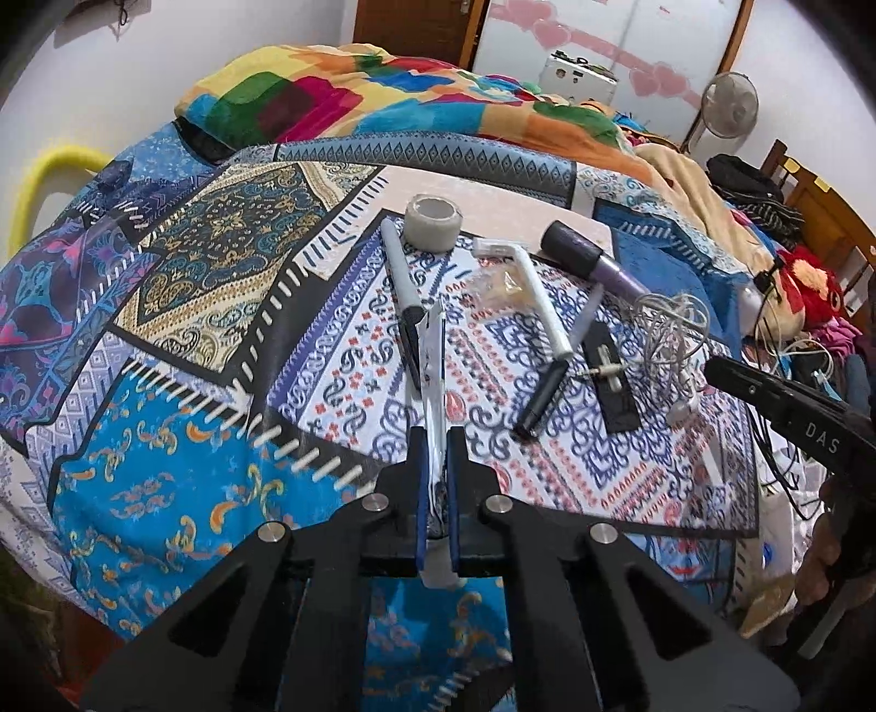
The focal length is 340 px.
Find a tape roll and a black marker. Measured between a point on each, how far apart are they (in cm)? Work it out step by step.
Tape roll: pixel (432, 223), depth ~ 18.9 cm
Black marker: pixel (403, 295), depth ~ 17.4 cm
Offset across the image ~ 4.9 cm
Depth offset = 18.9 - 17.4 = 1.5 cm
Total distance = sqrt(offset across the image**2 + depth offset**2) = sqrt(4.9**2 + 1.5**2) = 5.1 cm
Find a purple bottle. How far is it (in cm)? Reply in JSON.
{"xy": [592, 257], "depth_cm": 19.9}
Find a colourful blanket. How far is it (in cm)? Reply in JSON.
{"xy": [382, 98], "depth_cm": 39.2}
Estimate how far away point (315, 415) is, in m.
0.135
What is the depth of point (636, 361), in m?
0.184
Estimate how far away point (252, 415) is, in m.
0.124
